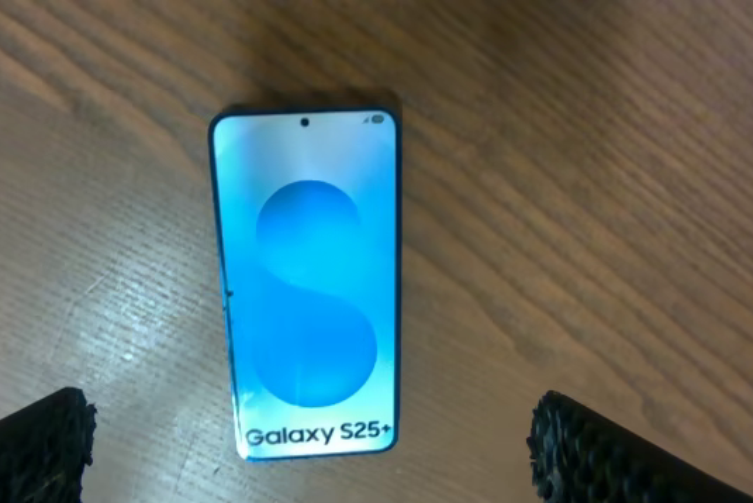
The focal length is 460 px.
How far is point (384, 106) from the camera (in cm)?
18.9
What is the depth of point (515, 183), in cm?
20.1
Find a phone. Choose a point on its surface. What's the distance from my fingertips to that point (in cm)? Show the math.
Where the fingertips would meet: pixel (311, 416), depth: about 9.5 cm
Phone: pixel (304, 162), depth: about 18.3 cm
Ahead = object depth - fingertip depth = 18.3 - 9.5 = 8.8 cm
Right of the fingertips: about -0.3 cm
Down from the fingertips: about -7.0 cm
Total distance = sqrt(ahead^2 + right^2 + down^2) = sqrt(8.8^2 + (-0.3)^2 + (-7.0)^2) = 11.2 cm
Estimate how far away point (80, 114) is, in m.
0.18
